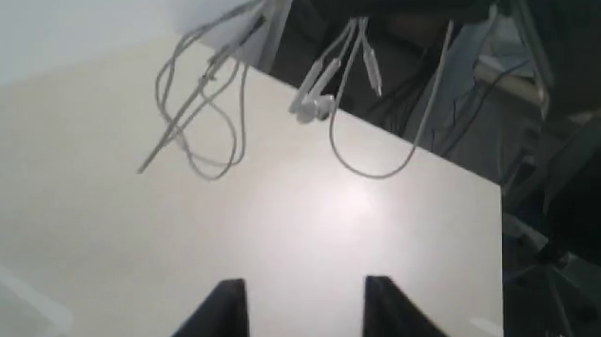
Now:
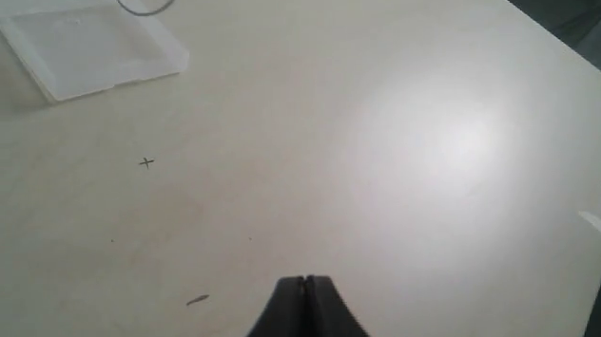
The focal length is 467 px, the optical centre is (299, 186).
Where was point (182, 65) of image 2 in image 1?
[60, 325]
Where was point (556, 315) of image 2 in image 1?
out of view
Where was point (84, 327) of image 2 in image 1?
out of view
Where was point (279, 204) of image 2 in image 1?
out of view
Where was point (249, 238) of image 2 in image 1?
out of view
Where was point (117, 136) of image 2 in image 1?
out of view
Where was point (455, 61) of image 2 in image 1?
[326, 199]
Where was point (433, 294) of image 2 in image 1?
out of view
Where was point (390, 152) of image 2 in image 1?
[293, 335]
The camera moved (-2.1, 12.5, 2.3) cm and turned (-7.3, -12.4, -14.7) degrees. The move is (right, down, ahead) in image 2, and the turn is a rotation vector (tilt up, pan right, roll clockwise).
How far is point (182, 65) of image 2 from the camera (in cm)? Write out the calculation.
Match in image 1: (60, 325)
Lens distortion: small
Without the rotation = (60, 325) rotated by (7.3, 12.4, 14.7) degrees = (162, 208)
Disparity in y = 208 - 65 = 143 px
Pixels from centre = 208 - 186 = 22 px
Depth = (focal length * move down - pixels from centre * move ahead) / disparity = (467 * 12.5 - 22 * 2.3) / 143 = (5837.5 - 50.6) / 143 = 5786.9 / 143 = 40.5 cm
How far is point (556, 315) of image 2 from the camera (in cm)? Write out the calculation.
Match in image 1: out of view, so can't triangulate
Estimated depth ≈ 38.7 cm
